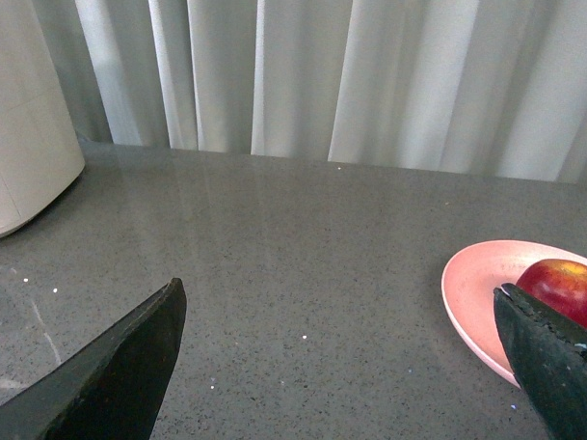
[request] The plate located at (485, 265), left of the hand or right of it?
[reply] Right
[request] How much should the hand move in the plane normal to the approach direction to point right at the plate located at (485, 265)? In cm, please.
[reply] Right by 21.5 centimetres; down by 21.7 centimetres
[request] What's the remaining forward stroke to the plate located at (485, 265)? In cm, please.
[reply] 29.2 centimetres
